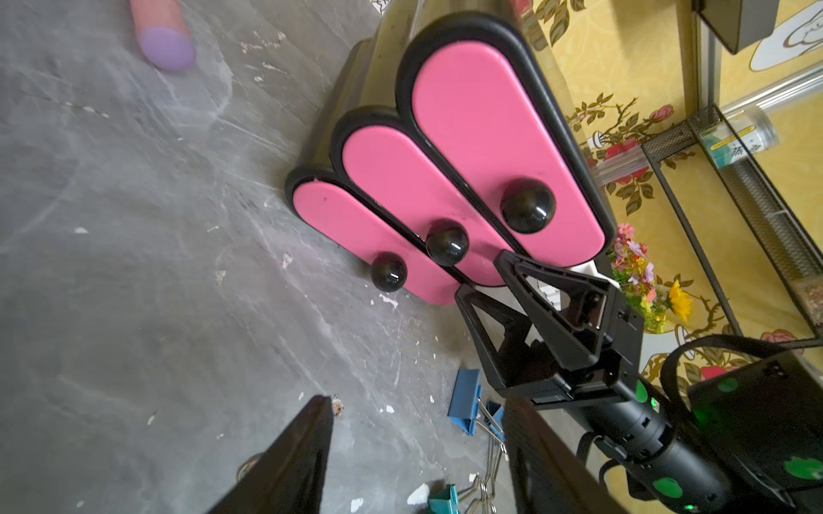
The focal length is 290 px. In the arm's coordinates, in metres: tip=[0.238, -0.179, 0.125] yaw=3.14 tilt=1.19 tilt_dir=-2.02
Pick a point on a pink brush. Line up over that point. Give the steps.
Pink brush: pixel (164, 36)
Where the gripper would land: (259, 417)
Error right in the picture ≈ -0.112 m
Error up in the picture ≈ 0.175 m
Picture right, in the arm's axes = (cos(yaw), sin(yaw)) = (cos(3.14), sin(3.14)) = (-1.000, 0.002)
Picture up, in the arm's axes = (-sin(yaw), cos(yaw)) = (-0.002, -1.000)
Move = error right × picture right + error up × picture up = -0.112 × (-1.000, 0.002) + 0.175 × (-0.002, -1.000) = (0.112, -0.175) m
Goal = tip + move = (0.238, -0.179) + (0.112, -0.175) = (0.350, -0.354) m
Length of the move = √(0.112² + (-0.175)²) = 0.208 m
Already lined up (within 0.02 m)? 0.208 ≥ 0.02, so no
